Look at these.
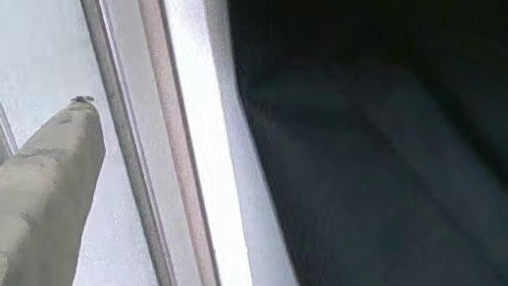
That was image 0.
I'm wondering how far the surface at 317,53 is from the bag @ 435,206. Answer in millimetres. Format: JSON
{"result_mm": 65}
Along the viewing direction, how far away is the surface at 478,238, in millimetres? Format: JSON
{"result_mm": 212}
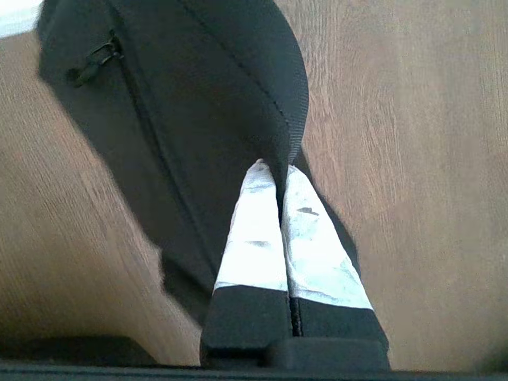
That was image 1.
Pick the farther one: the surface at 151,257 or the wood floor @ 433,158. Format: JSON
{"result": "wood floor @ 433,158"}
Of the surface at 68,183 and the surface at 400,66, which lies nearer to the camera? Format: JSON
{"result": "surface at 68,183"}
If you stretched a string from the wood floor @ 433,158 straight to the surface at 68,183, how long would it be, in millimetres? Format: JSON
{"result_mm": 765}
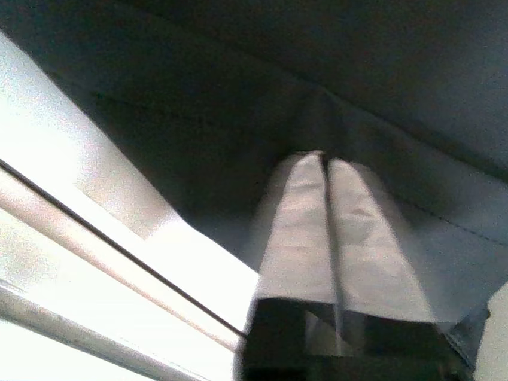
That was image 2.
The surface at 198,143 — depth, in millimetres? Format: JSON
{"result_mm": 139}
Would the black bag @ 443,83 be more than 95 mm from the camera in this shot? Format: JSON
{"result": true}
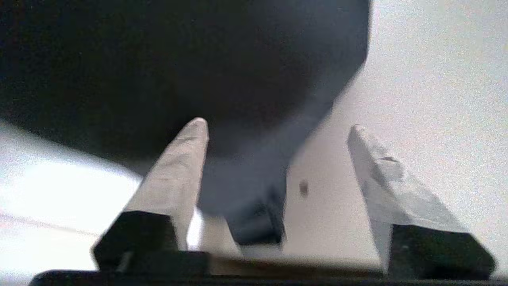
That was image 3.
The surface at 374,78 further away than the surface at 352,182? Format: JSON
{"result": true}
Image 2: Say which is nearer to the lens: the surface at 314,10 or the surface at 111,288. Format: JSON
{"result": "surface at 314,10"}
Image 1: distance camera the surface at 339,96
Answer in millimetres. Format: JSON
{"result_mm": 692}
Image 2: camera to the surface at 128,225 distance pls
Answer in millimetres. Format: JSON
{"result_mm": 146}
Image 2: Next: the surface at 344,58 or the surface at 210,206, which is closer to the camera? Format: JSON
{"result": "surface at 344,58"}
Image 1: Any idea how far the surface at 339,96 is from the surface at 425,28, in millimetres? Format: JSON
{"result_mm": 242}
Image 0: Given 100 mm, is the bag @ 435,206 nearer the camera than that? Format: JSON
{"result": false}
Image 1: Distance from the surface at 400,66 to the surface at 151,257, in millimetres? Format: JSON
{"result_mm": 636}
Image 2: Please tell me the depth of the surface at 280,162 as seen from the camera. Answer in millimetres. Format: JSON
{"result_mm": 146}
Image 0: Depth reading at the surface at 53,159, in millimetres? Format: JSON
{"result_mm": 107}
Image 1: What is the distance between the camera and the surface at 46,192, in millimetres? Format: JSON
{"result_mm": 539}
